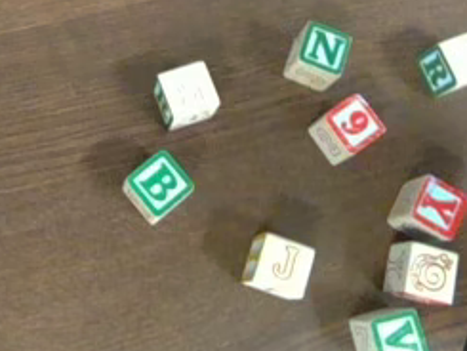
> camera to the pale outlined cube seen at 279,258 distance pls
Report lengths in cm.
Approx. 35.8 centimeters
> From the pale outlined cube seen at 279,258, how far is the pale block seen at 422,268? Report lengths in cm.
Approx. 8.8 centimeters
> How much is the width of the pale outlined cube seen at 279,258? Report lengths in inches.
Approx. 1.4 inches
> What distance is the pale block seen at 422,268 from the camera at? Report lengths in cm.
Approx. 36.6 centimeters
